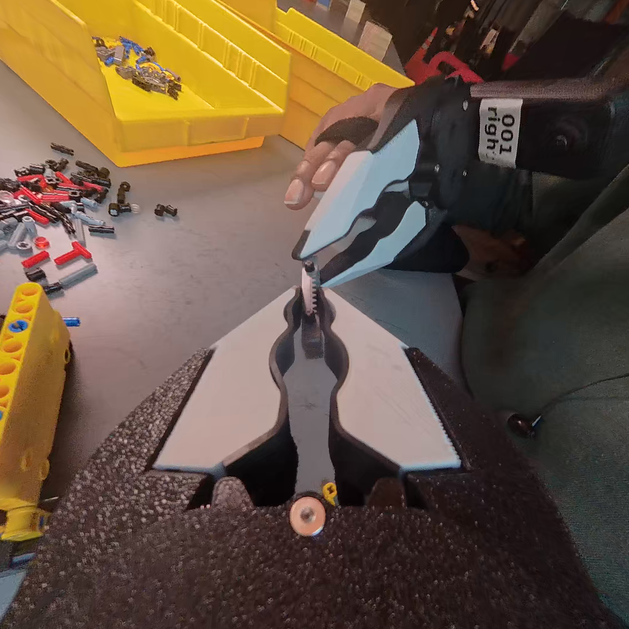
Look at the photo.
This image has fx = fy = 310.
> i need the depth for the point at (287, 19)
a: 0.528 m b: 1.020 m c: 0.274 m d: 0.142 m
a: 0.528 m
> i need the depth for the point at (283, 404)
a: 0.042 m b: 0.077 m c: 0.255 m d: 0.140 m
b: 0.077 m
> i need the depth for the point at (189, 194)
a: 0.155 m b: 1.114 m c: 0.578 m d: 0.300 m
d: 0.300 m
